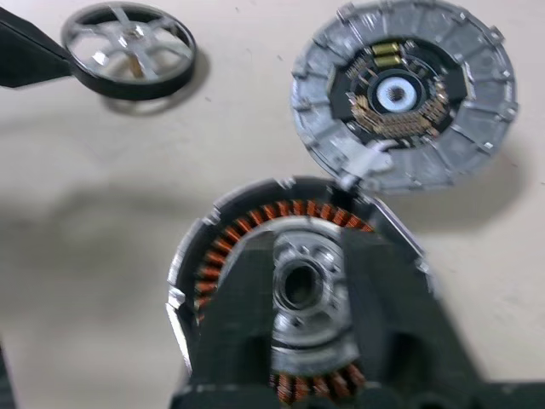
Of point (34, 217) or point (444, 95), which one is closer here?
point (444, 95)

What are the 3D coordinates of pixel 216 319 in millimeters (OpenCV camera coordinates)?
(-10, 22, 64)

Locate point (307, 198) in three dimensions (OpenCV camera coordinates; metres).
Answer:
(0.017, -0.003, 0.145)

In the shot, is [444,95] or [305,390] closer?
[305,390]

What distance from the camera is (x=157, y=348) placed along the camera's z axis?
13.6cm

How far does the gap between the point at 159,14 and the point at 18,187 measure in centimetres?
15.2

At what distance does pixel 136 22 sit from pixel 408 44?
0.608 ft

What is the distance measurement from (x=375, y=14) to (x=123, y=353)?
182 mm

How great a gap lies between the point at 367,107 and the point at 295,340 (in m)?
0.102

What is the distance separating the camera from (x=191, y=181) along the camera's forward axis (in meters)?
0.184

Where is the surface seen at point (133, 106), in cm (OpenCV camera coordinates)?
(-9.0, -6.6, 22.3)

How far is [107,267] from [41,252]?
38mm

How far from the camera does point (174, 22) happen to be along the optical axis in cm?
24.0

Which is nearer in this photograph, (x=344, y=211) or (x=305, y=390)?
(x=305, y=390)

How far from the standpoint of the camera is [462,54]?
0.470 feet

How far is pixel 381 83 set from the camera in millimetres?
150

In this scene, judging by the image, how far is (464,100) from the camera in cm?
14.1

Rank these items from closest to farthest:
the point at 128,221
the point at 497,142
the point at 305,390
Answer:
the point at 305,390 < the point at 497,142 < the point at 128,221

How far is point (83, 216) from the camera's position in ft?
0.576

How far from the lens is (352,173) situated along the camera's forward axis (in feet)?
0.455

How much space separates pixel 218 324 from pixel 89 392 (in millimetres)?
102

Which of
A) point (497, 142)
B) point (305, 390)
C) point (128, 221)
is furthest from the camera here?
point (128, 221)

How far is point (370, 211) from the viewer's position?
13.8 centimetres
